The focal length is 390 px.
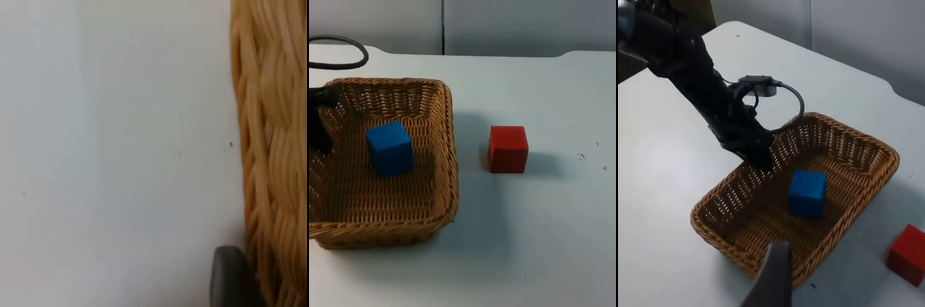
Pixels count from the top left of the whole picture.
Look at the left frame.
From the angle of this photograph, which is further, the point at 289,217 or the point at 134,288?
the point at 134,288

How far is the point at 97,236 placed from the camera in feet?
0.431

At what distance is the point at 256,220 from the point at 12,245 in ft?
0.260

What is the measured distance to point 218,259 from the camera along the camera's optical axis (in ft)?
0.349

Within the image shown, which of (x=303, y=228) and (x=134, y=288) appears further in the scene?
(x=134, y=288)

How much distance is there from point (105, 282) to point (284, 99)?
0.275ft

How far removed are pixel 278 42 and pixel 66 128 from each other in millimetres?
69

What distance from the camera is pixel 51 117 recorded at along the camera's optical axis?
0.404ft

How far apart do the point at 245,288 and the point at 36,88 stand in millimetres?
83

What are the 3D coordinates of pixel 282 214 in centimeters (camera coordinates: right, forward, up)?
(3.9, 12.0, -1.8)

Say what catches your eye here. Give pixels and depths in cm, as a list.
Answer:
- basket (290, 160): 11.6 cm

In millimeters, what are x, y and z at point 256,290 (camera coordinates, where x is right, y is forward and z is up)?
(22, 85, -29)

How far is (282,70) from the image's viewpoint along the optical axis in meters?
0.116

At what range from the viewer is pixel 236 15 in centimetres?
13.1

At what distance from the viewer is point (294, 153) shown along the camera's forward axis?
0.376 ft

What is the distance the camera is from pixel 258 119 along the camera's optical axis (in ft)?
0.425

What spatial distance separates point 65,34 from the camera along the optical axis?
0.408 feet
